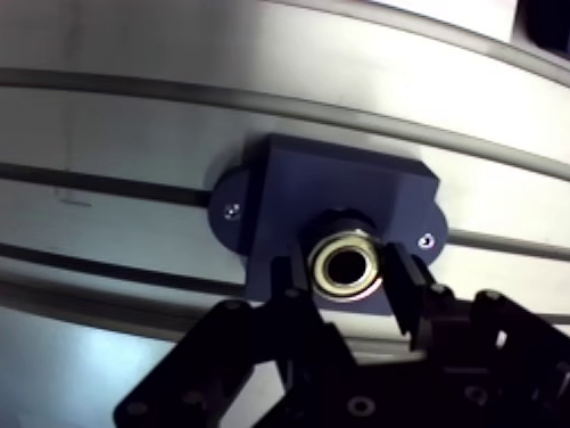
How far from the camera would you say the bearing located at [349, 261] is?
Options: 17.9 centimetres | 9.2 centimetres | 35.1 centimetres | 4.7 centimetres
17.9 centimetres
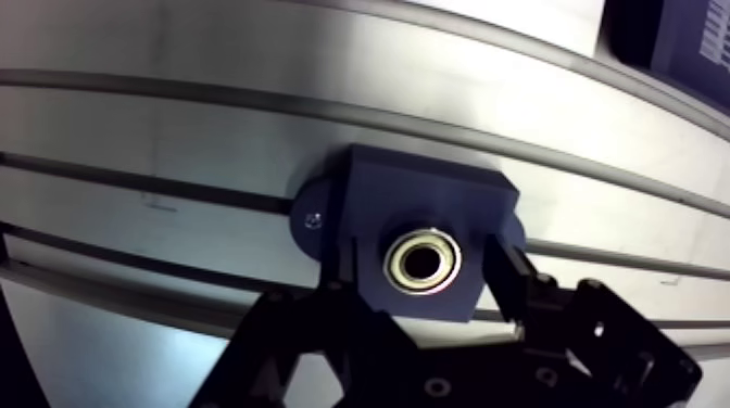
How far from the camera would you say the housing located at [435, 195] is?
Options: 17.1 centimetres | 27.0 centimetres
17.1 centimetres
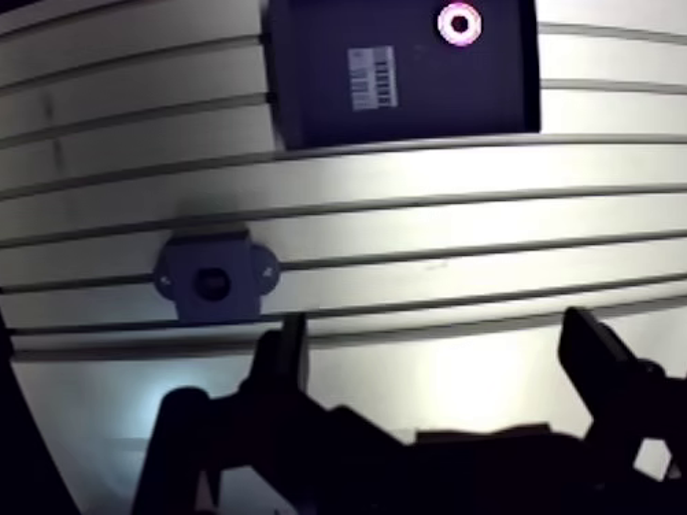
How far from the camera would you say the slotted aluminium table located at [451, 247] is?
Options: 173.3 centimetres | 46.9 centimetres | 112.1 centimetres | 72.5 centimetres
46.9 centimetres
